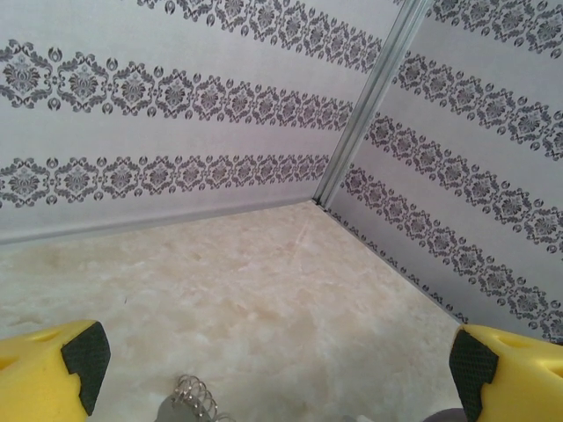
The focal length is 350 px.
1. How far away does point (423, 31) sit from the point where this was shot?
0.689 m
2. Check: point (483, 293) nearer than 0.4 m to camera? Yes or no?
no
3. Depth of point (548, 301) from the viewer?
0.599 m
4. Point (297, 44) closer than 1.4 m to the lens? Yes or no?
yes
